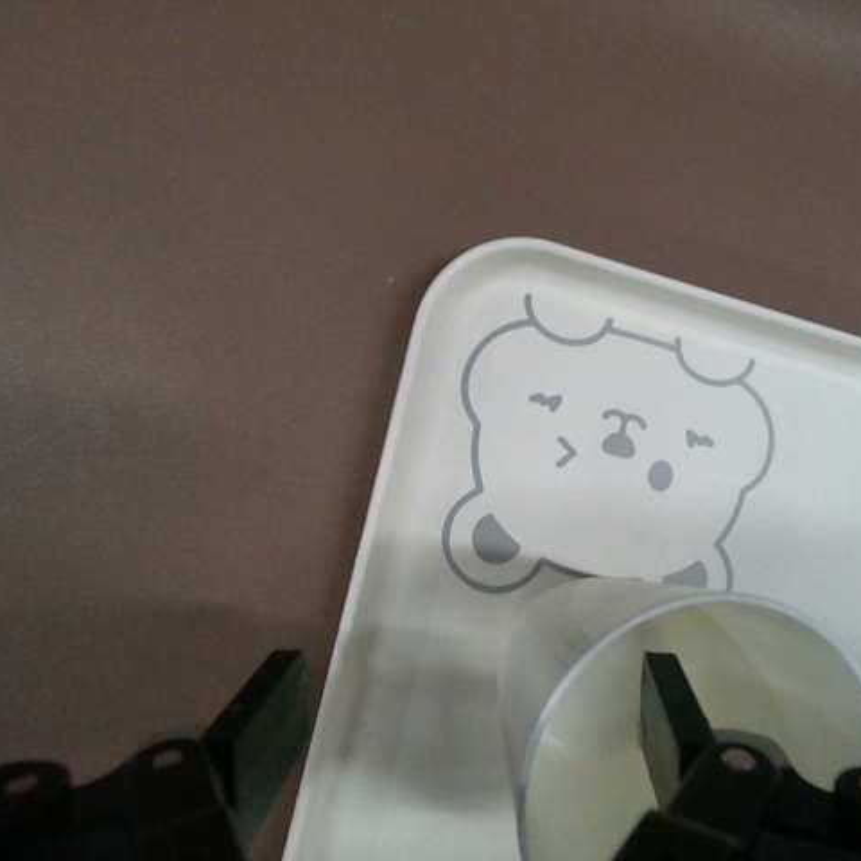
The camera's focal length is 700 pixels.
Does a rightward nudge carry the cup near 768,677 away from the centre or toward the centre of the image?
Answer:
away from the centre
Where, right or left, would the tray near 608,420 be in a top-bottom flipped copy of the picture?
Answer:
right
